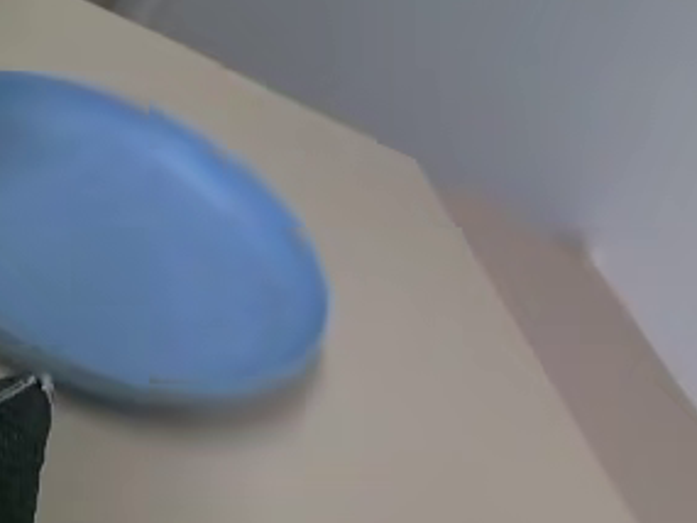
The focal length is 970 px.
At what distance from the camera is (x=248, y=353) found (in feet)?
1.35

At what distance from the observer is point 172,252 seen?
45.5 cm

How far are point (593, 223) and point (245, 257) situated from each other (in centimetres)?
43.9

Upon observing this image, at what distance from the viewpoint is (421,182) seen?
769 mm

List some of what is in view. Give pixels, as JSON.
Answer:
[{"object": "blue plate", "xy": [111, 260]}]

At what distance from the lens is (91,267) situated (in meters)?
0.41

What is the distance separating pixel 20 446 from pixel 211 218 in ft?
1.34

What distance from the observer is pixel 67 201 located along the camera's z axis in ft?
1.43

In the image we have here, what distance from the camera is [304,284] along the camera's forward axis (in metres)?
0.47

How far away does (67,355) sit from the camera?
1.080 ft

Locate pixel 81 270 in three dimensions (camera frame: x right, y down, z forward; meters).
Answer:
(-0.112, 0.004, 0.401)

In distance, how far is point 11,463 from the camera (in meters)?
0.09

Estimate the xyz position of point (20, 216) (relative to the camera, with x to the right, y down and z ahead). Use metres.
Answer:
(-0.139, -0.019, 0.403)

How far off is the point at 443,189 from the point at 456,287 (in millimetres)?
161

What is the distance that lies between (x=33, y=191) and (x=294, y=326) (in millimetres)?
131
